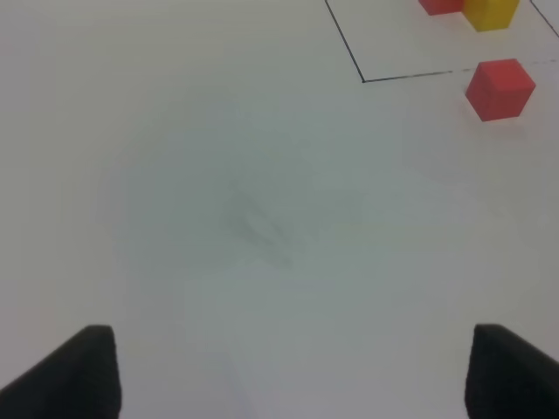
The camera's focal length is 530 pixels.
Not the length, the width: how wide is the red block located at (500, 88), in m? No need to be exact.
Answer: Approx. 0.06 m
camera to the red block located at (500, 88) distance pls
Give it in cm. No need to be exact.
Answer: Approx. 44 cm
